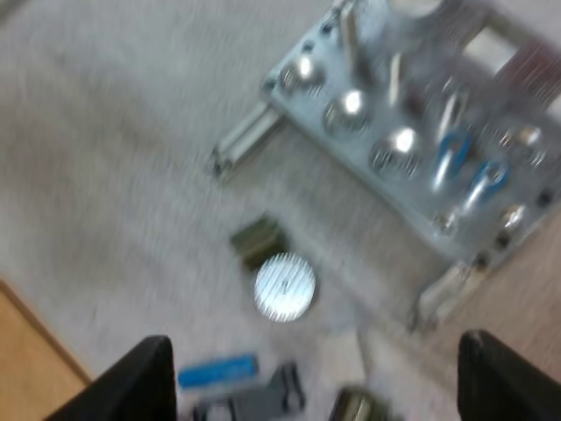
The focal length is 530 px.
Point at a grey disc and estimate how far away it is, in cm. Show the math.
Location: (285, 286)
Edges: (253, 287), (316, 287)
Apparent size = 316 - 253 = 63 px
Physical size: about 5.1 cm
Depth = focal length * physical size / apparent size = 530 * 5.1 / 63 = 42.9 cm
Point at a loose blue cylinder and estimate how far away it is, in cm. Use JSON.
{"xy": [217, 371], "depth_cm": 44.4}
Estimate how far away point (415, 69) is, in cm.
42.3
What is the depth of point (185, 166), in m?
0.497
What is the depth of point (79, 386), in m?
0.471
